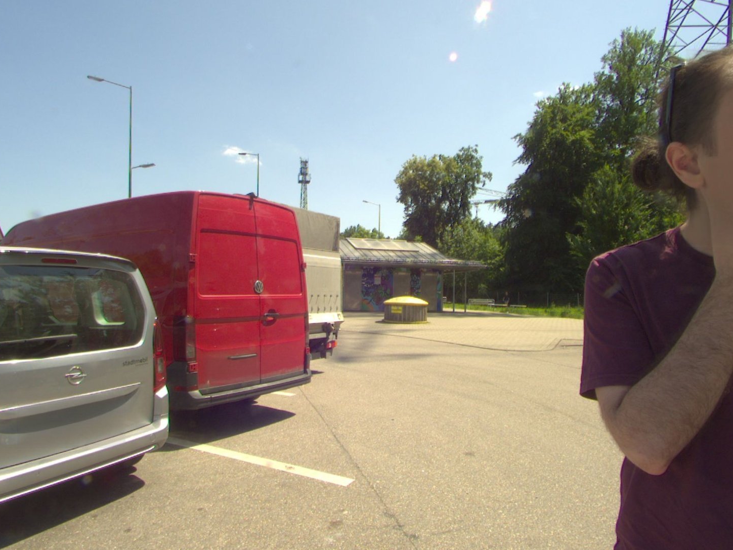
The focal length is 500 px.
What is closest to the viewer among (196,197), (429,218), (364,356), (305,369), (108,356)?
(108,356)

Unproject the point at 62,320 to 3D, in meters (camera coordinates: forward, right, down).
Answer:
(3.21, -2.03, 0.29)

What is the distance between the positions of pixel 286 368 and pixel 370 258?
22.2 metres

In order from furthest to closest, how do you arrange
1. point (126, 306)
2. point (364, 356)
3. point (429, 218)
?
point (429, 218), point (364, 356), point (126, 306)

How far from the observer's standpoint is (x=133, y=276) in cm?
379

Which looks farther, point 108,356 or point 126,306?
point 126,306

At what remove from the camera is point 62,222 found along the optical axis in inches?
250

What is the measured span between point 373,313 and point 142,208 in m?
21.8

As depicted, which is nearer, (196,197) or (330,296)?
(196,197)

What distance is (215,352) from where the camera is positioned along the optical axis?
4934mm

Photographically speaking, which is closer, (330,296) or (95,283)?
(95,283)

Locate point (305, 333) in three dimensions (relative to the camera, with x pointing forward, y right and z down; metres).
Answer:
(6.16, -0.77, 0.71)

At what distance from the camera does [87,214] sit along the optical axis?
6002 millimetres

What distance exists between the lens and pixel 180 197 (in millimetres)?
5043

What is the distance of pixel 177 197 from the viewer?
5.06 meters

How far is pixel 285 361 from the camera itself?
579 centimetres

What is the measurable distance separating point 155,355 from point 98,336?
1.42 feet

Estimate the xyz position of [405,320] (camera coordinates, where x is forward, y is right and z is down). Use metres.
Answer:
(20.83, 1.62, 1.83)

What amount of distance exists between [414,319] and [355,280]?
8889 mm

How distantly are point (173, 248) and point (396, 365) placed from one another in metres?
6.41

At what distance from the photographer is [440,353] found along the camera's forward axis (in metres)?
12.3

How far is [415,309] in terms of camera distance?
823 inches

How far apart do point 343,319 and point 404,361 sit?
87.5 inches
